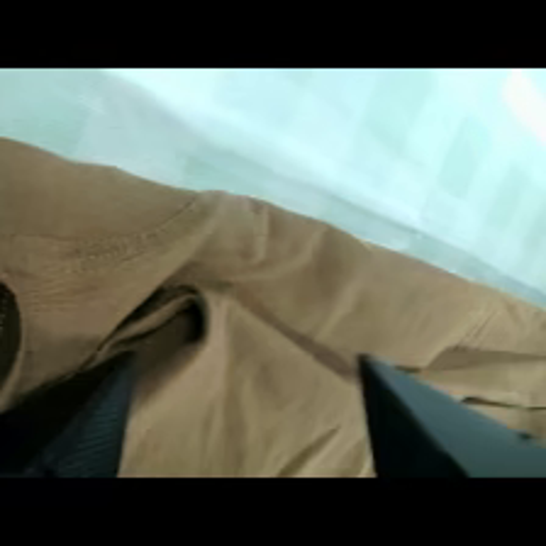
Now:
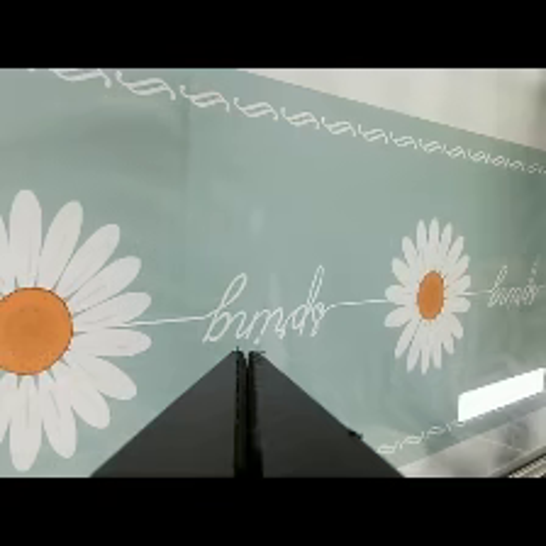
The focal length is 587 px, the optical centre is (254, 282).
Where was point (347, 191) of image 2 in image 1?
out of view
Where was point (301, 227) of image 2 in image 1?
out of view
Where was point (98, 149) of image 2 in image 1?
out of view
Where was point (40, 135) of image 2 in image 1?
out of view
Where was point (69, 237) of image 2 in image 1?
out of view
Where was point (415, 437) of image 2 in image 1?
out of view
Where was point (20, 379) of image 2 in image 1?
out of view
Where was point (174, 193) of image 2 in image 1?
out of view
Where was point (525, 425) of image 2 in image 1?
out of view
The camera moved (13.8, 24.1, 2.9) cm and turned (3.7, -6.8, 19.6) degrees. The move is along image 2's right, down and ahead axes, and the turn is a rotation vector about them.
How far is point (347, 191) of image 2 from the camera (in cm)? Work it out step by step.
Match in image 1: out of view, so can't triangulate
Depth by eye ≈ 38.5 cm
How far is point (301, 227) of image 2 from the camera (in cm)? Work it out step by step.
Match in image 1: out of view, so can't triangulate
Depth by eye ≈ 36.0 cm
